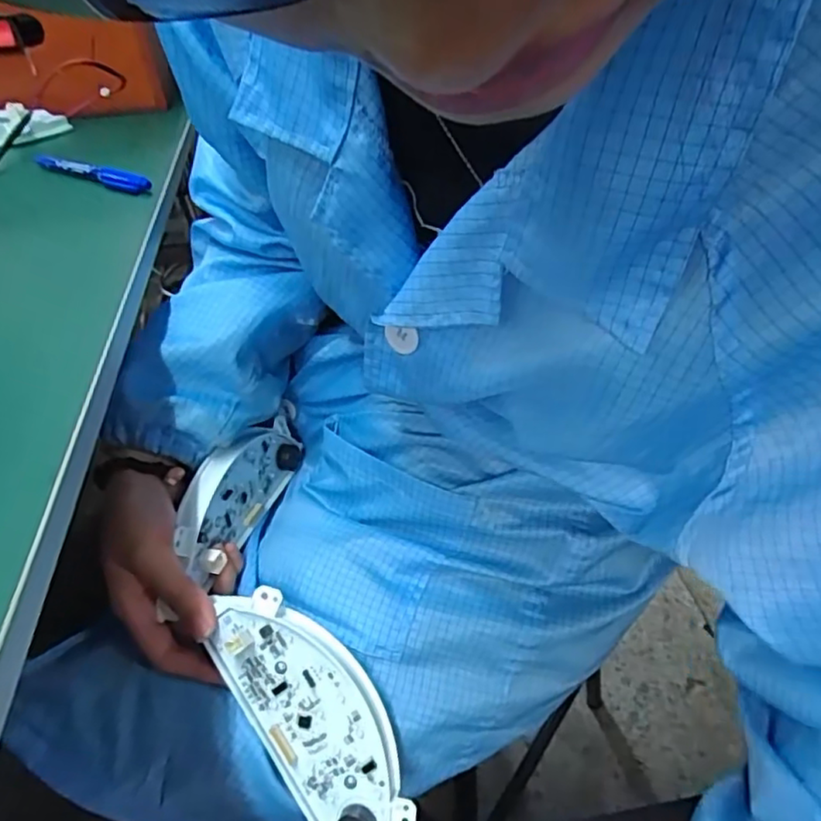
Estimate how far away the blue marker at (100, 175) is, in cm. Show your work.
Opposite edges: (36, 159), (151, 188)
True size across the line of sight ≈ 9.5 cm
Size in pixels = sqrt((151 - 36)^2 + (188 - 159)^2) = 119 px
Focal length ≈ 620 px
Distance = focal length * true size / size in pixels = 620 * 9.5 / 119 = 49.5 cm
